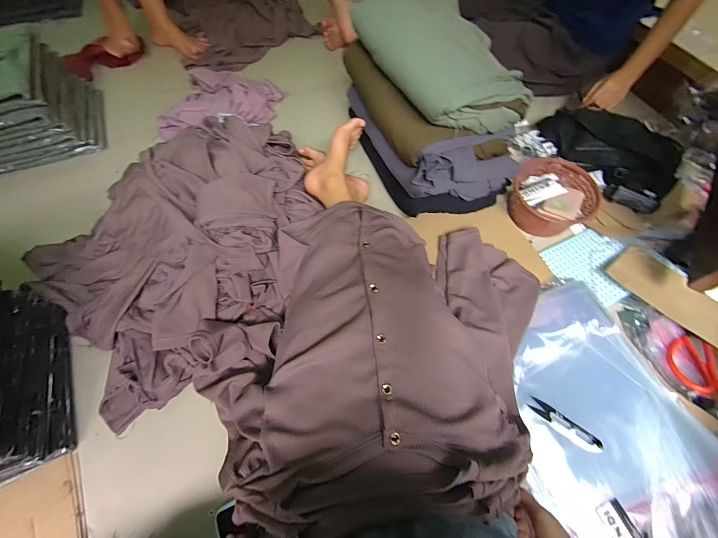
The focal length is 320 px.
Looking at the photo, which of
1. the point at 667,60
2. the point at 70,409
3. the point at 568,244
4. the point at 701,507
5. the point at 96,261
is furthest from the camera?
the point at 667,60

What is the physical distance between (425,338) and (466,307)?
19.2 cm

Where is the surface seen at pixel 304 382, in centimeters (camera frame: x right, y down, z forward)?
(-7.9, 16.4, 46.8)

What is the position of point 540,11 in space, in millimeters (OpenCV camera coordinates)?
(506, -718, 900)

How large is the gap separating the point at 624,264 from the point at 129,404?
3.349 feet

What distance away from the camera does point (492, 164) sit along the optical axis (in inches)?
27.50

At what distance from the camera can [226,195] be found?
0.603m

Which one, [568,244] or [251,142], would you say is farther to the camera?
[568,244]

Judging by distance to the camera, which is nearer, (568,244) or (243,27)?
(568,244)

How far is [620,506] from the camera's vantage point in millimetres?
484

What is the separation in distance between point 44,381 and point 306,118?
0.837m

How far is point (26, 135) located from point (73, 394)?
64.5 cm

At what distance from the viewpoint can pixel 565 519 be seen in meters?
0.478

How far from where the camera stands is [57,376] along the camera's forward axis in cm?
57.1

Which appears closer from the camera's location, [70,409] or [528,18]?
[70,409]

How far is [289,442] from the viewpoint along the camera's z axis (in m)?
0.423

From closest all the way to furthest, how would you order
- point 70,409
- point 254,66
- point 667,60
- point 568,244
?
1. point 70,409
2. point 568,244
3. point 667,60
4. point 254,66

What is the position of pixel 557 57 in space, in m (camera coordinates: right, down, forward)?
(0.571, -0.609, 0.932)

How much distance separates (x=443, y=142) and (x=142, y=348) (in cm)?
68.8

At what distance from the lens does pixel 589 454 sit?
51.5 centimetres

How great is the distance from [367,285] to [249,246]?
242mm

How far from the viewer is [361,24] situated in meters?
0.717

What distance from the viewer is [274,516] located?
13.93 inches
